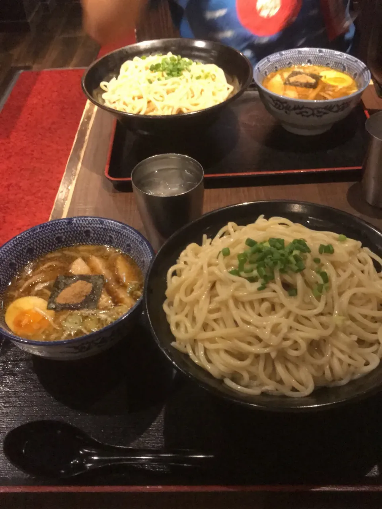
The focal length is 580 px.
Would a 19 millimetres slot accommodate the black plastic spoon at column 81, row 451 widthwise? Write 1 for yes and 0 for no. 0
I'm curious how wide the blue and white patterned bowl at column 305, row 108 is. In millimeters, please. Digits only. 146
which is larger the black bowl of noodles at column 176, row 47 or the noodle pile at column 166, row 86 black bowl of noodles
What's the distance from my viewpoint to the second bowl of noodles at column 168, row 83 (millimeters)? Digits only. 833
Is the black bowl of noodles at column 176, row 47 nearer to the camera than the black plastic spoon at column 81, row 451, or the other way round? black plastic spoon
